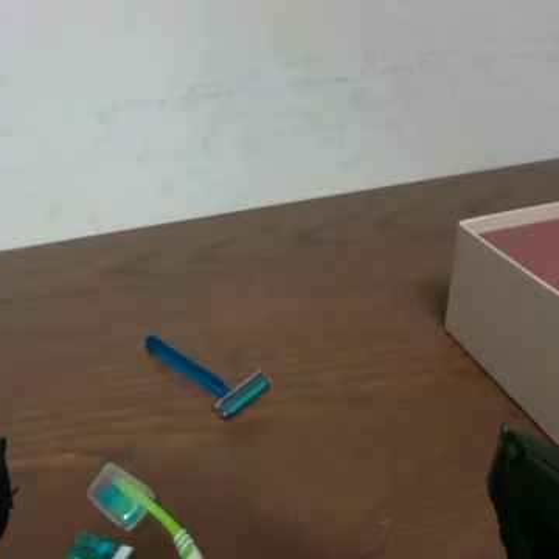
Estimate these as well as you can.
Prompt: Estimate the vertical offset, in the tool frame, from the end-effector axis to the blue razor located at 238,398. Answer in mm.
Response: 146 millimetres down

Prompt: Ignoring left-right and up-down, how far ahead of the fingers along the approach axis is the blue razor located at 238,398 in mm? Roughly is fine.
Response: 196 millimetres

